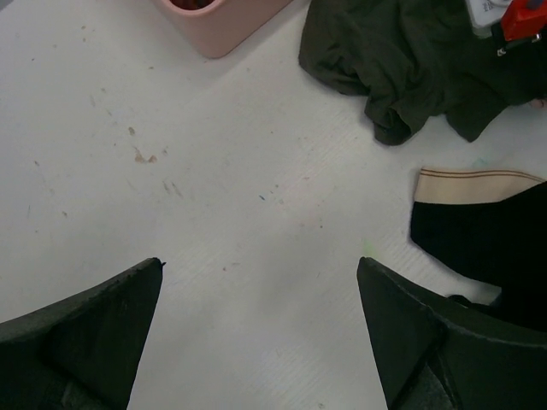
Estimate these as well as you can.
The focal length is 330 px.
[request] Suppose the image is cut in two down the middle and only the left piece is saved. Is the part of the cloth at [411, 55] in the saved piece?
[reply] No.
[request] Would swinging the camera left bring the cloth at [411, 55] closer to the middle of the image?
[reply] No.
